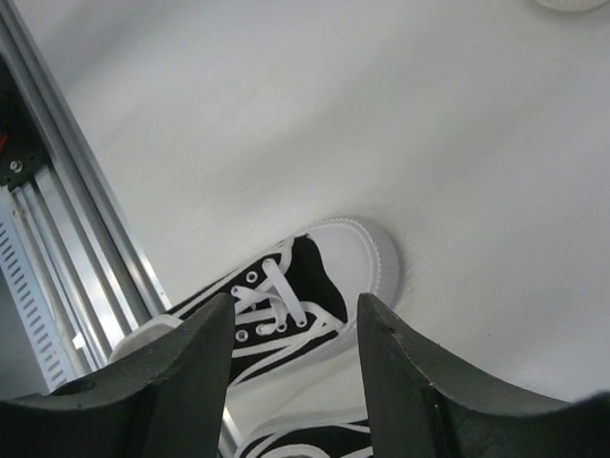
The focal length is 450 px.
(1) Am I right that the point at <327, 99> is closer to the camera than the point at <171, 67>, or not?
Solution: yep
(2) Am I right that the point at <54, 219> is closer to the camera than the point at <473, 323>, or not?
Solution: nope
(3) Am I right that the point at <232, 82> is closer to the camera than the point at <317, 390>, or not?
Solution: nope
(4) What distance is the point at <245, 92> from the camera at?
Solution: approx. 0.435 meters
